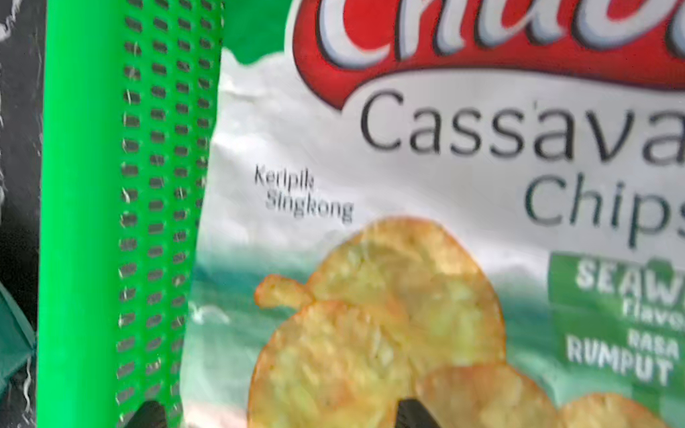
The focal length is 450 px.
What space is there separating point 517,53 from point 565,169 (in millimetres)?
32

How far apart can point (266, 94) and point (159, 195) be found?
2.13 inches

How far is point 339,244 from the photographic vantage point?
0.135 m

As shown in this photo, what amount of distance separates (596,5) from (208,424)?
0.495 ft

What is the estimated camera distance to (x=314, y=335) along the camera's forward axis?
13.3 centimetres

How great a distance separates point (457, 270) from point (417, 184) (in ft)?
0.081

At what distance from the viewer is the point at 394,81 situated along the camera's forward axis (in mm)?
132

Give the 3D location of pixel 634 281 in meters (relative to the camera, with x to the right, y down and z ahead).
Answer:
(0.074, 0.015, 0.130)

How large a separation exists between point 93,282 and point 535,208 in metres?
0.132

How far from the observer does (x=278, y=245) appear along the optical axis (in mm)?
135

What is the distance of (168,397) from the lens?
0.163m

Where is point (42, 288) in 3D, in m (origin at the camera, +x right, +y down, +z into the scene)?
(-0.092, 0.021, 0.128)

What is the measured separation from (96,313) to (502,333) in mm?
121

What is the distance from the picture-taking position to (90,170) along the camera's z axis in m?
0.131

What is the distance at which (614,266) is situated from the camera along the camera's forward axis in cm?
13.0

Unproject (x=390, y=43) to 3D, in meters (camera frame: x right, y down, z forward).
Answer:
(0.013, -0.047, 0.131)

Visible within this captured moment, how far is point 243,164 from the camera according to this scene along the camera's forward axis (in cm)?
13.5

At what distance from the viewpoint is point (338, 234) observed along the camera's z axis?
0.444 feet
